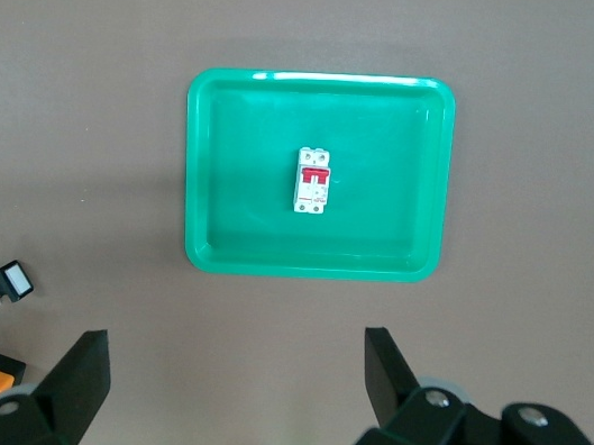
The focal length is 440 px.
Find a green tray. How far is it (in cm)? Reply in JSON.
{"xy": [383, 128], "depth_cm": 56.4}
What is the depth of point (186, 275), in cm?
60.1
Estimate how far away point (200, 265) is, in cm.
57.3
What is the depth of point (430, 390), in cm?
10.7
